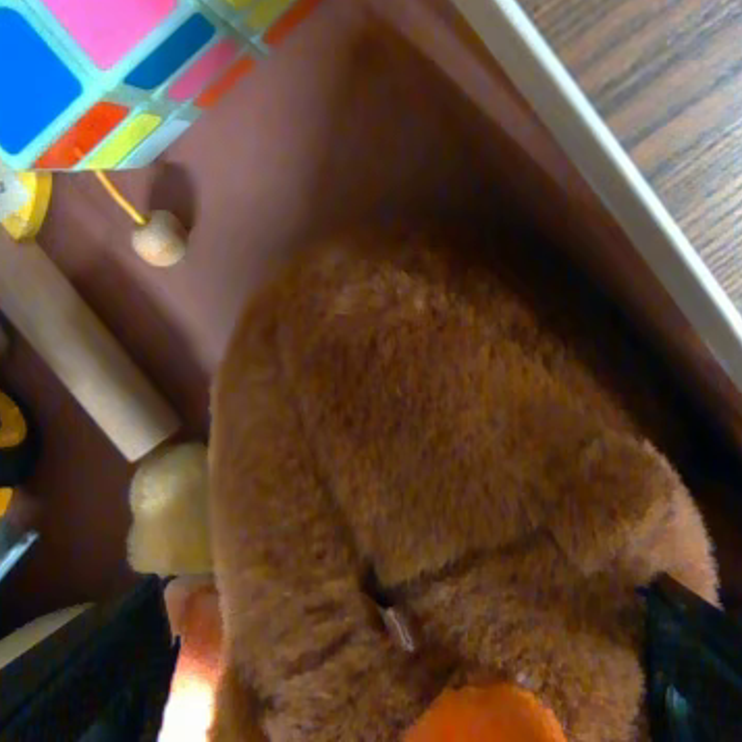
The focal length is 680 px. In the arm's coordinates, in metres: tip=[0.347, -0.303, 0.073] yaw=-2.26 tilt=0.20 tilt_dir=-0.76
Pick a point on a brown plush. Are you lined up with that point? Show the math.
Brown plush: at (445, 483)
Where the gripper would land: (396, 608)
Offset right in the image ≈ 0.005 m
Offset up in the image ≈ 0.020 m
Image right, in the arm's axes = (cos(yaw), sin(yaw)) = (cos(-2.26), sin(-2.26)) = (-0.636, -0.772)
Image up, in the arm's axes = (-sin(yaw), cos(yaw)) = (0.772, -0.636)
Move = offset right · image right + offset up · image up = 0.005 · (-0.636, -0.772) + 0.020 · (0.772, -0.636) = (0.012, -0.017) m
Goal = tip + move = (0.347, -0.303) + (0.012, -0.017) = (0.359, -0.320) m
Length of the move = √(0.012² + (-0.017)²) = 0.021 m
Lined up (within 0.02 m)? 0.021 ≥ 0.02, so no
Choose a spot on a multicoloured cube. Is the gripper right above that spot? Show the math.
Multicoloured cube: at (80, 75)
Where the gripper would land: (396, 608)
Offset right in the image ≈ -0.046 m
Offset up in the image ≈ 0.073 m
Image right, in the arm's axes = (cos(yaw), sin(yaw)) = (cos(-2.26), sin(-2.26)) = (-0.636, -0.772)
Image up, in the arm's axes = (-sin(yaw), cos(yaw)) = (0.772, -0.636)
Move = offset right · image right + offset up · image up = -0.046 · (-0.636, -0.772) + 0.073 · (0.772, -0.636) = (0.086, -0.011) m
Goal = tip + move = (0.347, -0.303) + (0.086, -0.011) = (0.433, -0.314) m
Length of the move = √(0.086² + (-0.011)²) = 0.087 m
Lined up (within 0.02 m)? 0.087 ≥ 0.02, so no
